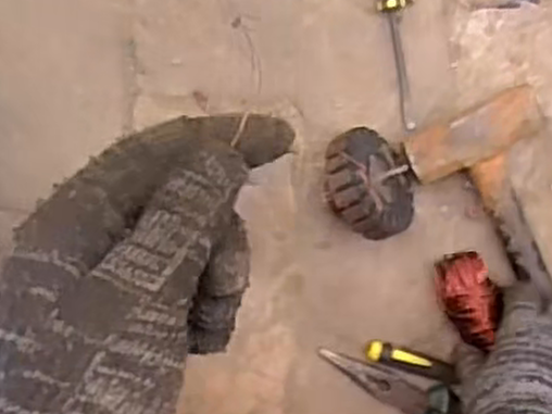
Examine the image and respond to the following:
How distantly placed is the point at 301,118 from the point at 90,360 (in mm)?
402

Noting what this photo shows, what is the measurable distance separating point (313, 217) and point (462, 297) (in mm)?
124

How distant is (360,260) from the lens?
63.4 centimetres

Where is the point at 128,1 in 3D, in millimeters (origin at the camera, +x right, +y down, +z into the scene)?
(-103, -145, 611)

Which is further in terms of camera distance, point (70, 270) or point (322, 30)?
point (322, 30)

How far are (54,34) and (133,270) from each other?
0.40 meters

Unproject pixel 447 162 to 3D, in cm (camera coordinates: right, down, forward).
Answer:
(12.2, -3.2, 59.7)

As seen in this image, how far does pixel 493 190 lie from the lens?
1.986 feet

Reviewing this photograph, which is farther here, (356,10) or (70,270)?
(356,10)

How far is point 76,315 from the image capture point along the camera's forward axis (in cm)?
25.3

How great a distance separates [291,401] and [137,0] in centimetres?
31.5

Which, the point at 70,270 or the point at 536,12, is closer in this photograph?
the point at 70,270

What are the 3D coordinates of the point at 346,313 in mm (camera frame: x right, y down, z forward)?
(53, 80, 638)

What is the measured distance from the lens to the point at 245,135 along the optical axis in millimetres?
293

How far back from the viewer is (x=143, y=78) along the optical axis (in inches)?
24.22

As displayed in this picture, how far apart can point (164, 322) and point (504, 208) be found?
1.344 ft

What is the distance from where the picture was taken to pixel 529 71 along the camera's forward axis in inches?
24.61

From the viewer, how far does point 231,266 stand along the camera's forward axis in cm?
28.5

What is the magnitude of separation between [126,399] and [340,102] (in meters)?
0.41

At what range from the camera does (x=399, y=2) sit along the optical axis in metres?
0.60

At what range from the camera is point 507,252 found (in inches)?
24.26
